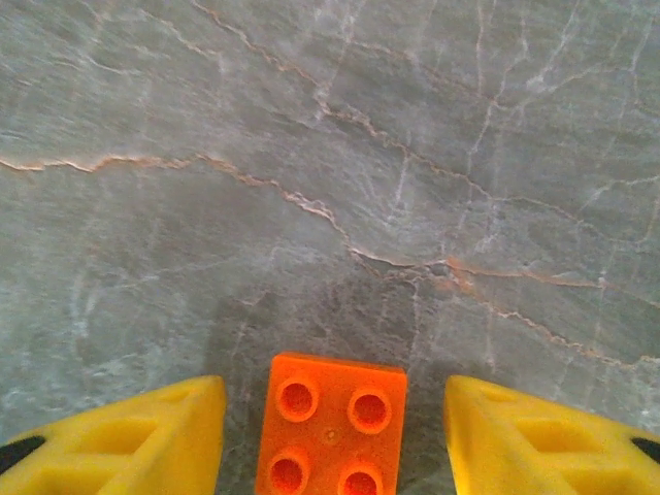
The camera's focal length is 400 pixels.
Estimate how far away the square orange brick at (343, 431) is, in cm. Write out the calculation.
Actual size ≈ 3.1 cm
Edge pixels: (263, 422), (401, 438)
Size in pixels = √((401 - 263)² + (438 - 422)²) = 139 px
Depth = focal length · actual size / size in pixels = 400 · 3.1 / 139 = 8.9 cm
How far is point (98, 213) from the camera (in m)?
0.114
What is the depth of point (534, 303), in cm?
9.9
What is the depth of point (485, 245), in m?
0.102
